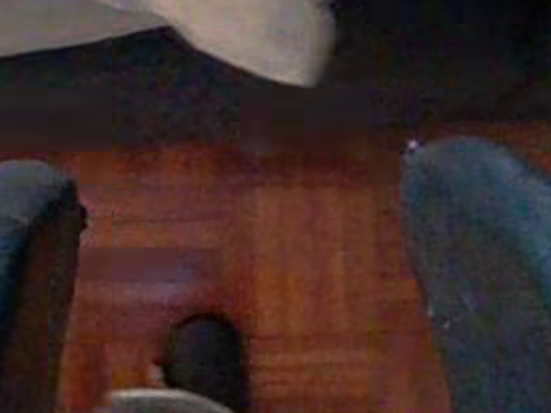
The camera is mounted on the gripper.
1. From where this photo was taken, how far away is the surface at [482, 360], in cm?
8.1 centimetres.
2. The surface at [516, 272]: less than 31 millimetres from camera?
No.
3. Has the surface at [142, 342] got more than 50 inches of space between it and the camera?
No.
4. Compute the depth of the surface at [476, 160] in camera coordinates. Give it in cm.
8.6 centimetres.
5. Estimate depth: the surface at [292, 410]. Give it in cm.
70.3 centimetres.
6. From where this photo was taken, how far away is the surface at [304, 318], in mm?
700 millimetres.
